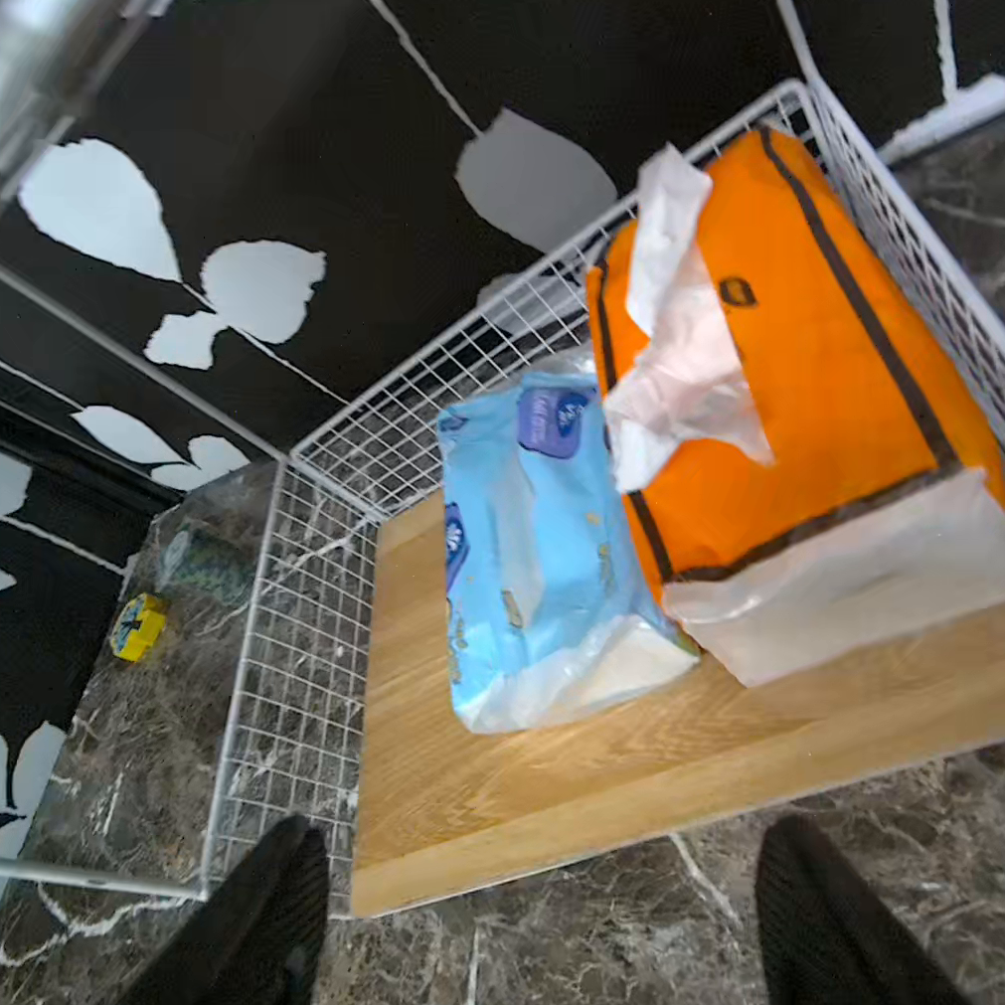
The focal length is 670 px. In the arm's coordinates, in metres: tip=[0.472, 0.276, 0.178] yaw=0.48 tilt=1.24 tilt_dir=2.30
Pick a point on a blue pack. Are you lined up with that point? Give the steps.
Blue pack: at (565, 642)
Where the gripper would land if lowered vertically: (856, 950)
Offset right in the image ≈ -0.050 m
Offset up in the image ≈ 0.075 m
Image right, in the arm's axes = (cos(yaw), sin(yaw)) = (cos(0.48), sin(0.48)) = (0.887, 0.462)
Image up, in the arm's axes = (-sin(yaw), cos(yaw)) = (-0.462, 0.887)
Move = offset right × image right + offset up × image up = -0.050 × (0.887, 0.462) + 0.075 × (-0.462, 0.887) = (-0.079, 0.043) m
New position = tip + move = (0.472, 0.276) + (-0.079, 0.043) = (0.393, 0.319) m
Distance to move = √((-0.079)² + 0.043²) = 0.090 m
Lined up (within 0.02 m)? 0.090 ≥ 0.02, so no
